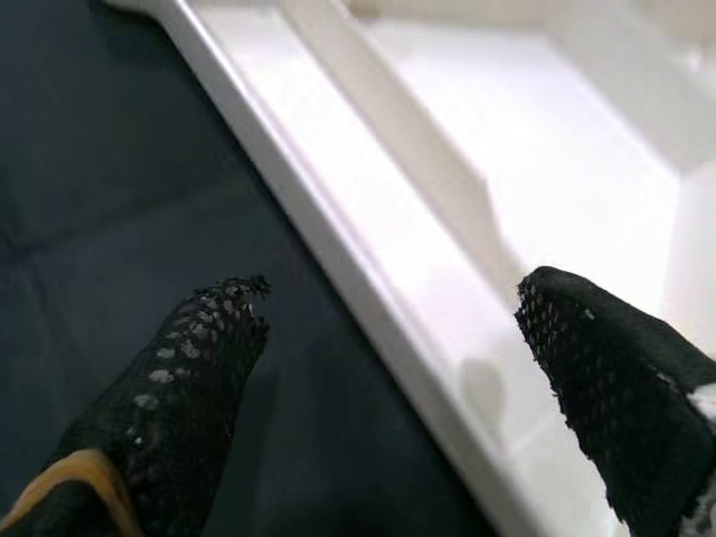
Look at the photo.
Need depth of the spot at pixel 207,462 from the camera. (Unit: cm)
6.8
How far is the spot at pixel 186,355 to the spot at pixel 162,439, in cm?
1.3
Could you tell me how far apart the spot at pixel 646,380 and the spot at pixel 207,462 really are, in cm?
6.4
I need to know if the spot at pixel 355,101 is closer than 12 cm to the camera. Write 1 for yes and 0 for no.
0
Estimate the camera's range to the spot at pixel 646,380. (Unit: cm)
6.2
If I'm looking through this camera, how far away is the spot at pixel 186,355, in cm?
6.7
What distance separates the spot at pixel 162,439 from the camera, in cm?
5.8
